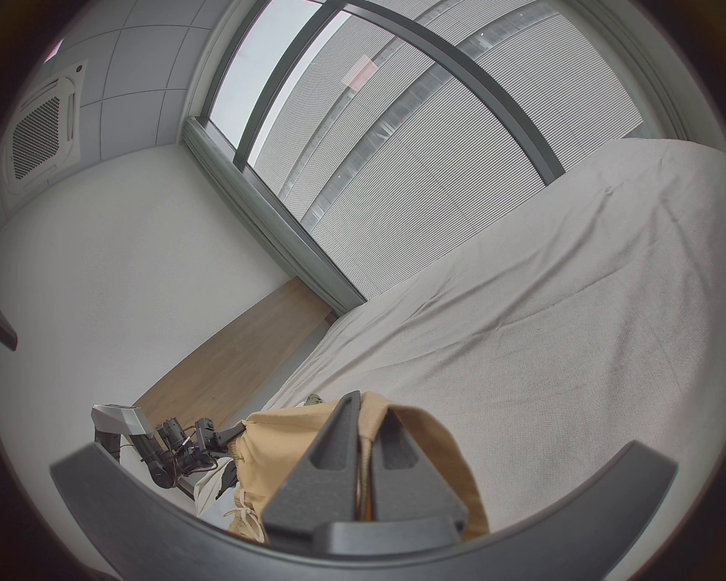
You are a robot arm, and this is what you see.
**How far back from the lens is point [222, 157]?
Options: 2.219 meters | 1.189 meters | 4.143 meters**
1.189 meters

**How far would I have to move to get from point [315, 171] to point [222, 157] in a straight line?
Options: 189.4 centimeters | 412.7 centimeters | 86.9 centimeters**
86.9 centimeters

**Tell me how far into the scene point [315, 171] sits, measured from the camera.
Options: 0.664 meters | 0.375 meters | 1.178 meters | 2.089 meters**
1.178 meters

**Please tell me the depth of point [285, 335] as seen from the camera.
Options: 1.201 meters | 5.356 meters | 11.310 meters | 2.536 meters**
1.201 meters

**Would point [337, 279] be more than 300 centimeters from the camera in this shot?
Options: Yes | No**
No

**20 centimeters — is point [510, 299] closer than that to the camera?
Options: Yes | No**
No

